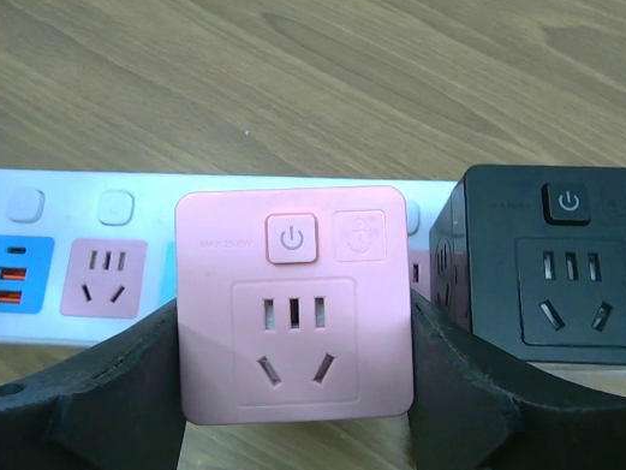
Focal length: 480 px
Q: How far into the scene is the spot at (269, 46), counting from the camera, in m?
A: 0.265 metres
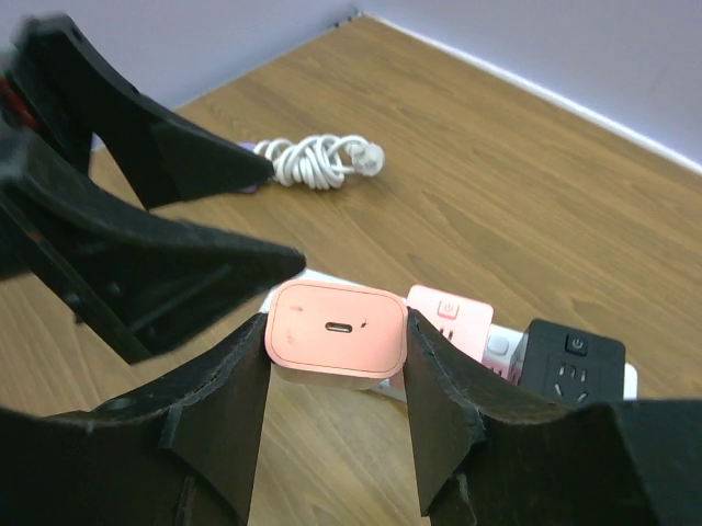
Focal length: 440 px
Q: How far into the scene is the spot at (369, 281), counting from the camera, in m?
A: 0.418 metres
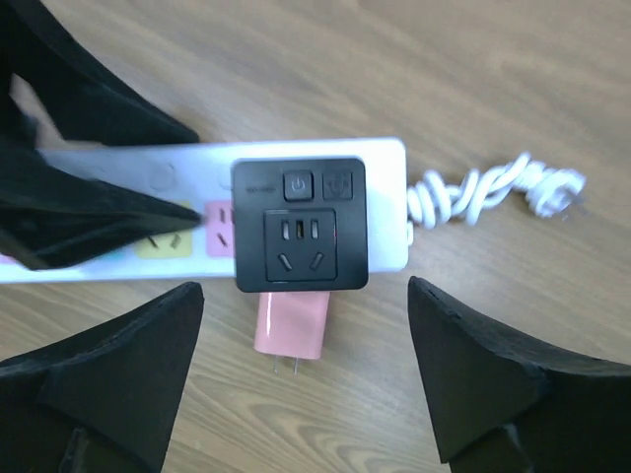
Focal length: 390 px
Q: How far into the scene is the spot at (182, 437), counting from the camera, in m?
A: 0.262 metres
